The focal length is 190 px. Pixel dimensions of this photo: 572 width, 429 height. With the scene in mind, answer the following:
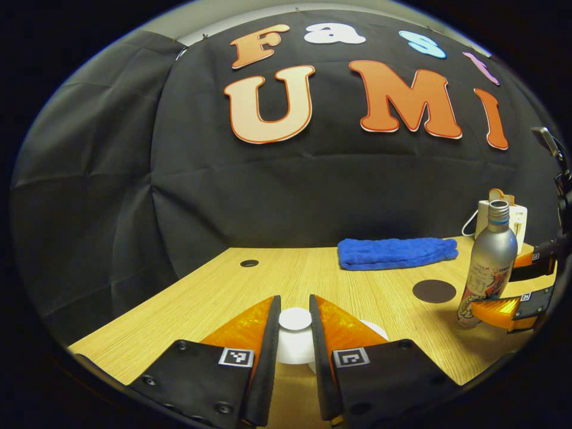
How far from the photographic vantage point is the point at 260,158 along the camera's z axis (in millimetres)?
592

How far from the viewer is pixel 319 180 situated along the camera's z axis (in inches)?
22.68

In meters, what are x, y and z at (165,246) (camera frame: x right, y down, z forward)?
(-0.478, 0.140, 0.641)

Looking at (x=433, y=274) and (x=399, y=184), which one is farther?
(x=399, y=184)

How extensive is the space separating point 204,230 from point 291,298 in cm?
47.1

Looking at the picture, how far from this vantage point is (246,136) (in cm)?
57.6

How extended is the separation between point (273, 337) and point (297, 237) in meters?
0.574

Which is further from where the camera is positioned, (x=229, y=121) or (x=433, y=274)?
(x=229, y=121)

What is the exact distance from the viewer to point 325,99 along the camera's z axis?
0.484 m

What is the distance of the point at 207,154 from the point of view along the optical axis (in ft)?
1.961

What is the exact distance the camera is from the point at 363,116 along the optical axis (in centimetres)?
47.3

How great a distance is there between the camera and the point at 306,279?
1.431 feet

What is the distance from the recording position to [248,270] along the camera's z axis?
0.509 m

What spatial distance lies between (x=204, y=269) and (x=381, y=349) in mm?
550

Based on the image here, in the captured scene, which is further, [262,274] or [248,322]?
[262,274]

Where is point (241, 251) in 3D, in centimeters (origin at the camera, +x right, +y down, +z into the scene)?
(-16.5, 15.1, 67.1)

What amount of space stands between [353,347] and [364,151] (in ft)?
1.850

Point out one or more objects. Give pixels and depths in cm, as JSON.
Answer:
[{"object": "dark round coaster", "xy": [434, 291], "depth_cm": 26.4}, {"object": "wooden worktop", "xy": [267, 279], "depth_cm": 44.7}, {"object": "white ceramic teacup lid", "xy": [295, 319], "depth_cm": 10.7}]
